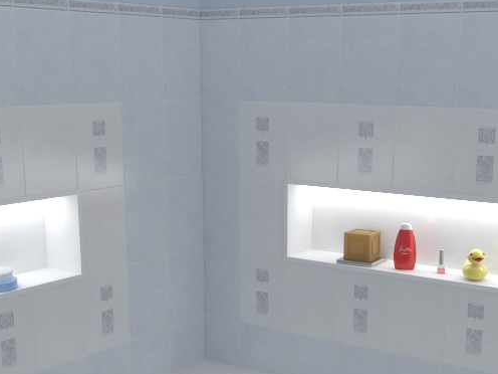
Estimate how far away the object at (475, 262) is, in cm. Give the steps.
Edges: (474, 248), (474, 280)
True size ≈ 12.3 cm
Size in the image = 280 − 248 = 32 px
Focal length ≈ 890 px
Depth = focal length × true size ÷ size in the image = 890 × 12.3 ÷ 32 = 342.1 cm
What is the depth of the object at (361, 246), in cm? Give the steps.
Edges: (343, 246), (380, 246)
True size ≈ 15.4 cm
Size in the image = 380 − 343 = 37 px
Depth = focal length × true size ÷ size in the image = 890 × 15.4 ÷ 37 = 370.4 cm
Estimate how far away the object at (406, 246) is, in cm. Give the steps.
Edges: (404, 223), (404, 270)
True size ≈ 19.1 cm
Size in the image = 270 − 223 = 47 px
Depth = focal length × true size ÷ size in the image = 890 × 19.1 ÷ 47 = 361.7 cm
